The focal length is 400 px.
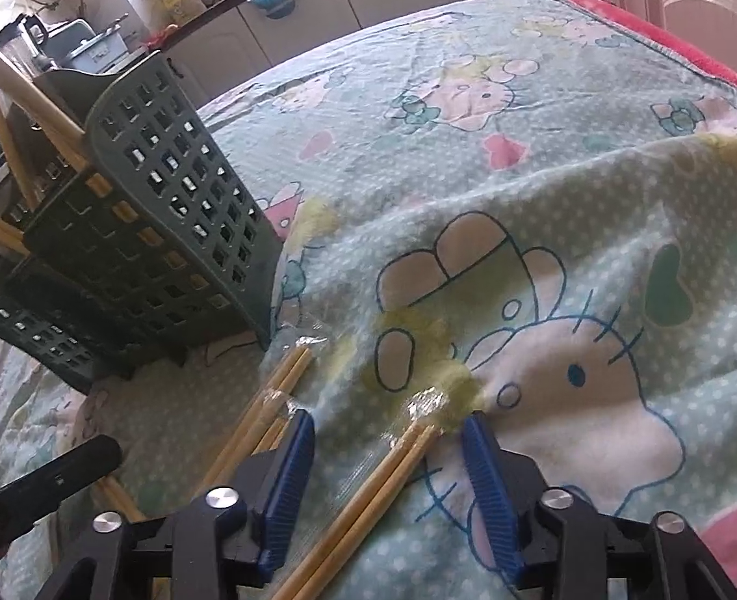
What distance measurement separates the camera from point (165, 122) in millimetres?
138

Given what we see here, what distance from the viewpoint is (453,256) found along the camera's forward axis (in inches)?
5.82

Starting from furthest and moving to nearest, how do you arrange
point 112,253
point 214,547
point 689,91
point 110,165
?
point 689,91, point 112,253, point 110,165, point 214,547

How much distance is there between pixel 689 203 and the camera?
0.116 meters

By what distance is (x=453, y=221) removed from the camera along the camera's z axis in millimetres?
153

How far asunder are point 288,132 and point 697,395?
12.55 inches

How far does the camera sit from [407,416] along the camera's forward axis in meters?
0.122

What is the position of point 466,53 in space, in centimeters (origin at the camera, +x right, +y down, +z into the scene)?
(8.0, -21.1, 28.7)

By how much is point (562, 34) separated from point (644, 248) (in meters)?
0.271

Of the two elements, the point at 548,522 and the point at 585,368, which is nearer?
the point at 548,522

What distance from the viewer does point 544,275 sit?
0.132 meters

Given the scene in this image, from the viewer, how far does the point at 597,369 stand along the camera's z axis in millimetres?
105

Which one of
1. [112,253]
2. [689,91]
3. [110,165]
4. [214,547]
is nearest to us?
[214,547]

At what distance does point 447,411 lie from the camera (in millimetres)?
118

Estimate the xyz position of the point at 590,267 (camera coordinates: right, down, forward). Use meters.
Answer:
(0.077, -0.012, 0.124)

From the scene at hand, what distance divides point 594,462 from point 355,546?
0.074 meters

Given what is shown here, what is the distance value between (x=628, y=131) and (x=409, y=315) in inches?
6.03

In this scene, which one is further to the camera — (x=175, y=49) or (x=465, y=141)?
(x=175, y=49)

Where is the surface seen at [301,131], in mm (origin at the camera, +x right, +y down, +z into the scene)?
(-54, -134, 296)

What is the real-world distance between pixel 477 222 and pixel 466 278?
0.076 feet

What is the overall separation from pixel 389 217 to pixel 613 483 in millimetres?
145

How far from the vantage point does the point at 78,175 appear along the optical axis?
10.4cm
